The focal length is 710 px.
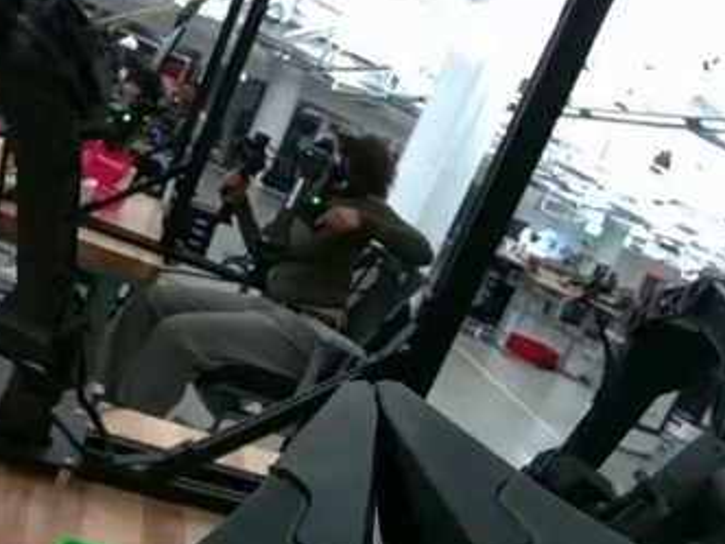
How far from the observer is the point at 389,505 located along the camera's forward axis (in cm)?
8.7

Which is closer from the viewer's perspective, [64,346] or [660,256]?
[64,346]

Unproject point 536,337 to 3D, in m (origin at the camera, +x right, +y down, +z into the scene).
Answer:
(1.347, 0.516, 5.609)

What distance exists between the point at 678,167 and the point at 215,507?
523.4cm

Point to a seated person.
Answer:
(315, 254)

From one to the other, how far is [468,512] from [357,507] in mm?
10

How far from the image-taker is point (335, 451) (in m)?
0.078

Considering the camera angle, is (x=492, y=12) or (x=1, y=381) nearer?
(x=1, y=381)

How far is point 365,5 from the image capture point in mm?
5361

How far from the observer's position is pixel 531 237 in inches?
220.41

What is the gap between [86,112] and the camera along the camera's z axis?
499 mm

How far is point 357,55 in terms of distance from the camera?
5.374m

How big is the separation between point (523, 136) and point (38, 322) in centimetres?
50.2

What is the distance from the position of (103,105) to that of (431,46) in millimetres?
5041

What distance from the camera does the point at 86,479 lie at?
67.5cm

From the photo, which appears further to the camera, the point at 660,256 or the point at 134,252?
the point at 660,256

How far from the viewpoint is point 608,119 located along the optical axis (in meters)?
5.337

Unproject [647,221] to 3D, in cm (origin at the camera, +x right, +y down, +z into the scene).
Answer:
(210.0, -36.8, 537.3)
